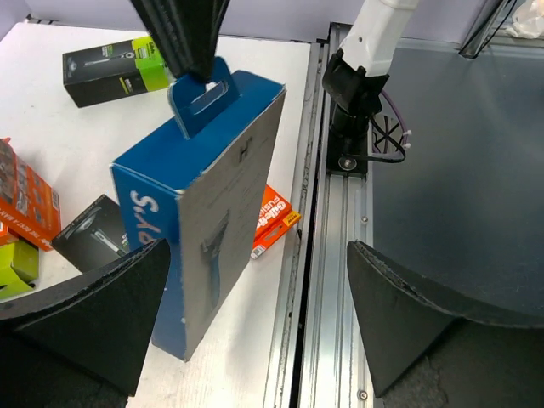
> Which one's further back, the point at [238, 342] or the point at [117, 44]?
The point at [117, 44]
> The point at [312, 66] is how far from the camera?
~694 mm
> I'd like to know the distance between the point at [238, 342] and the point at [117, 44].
~599 mm
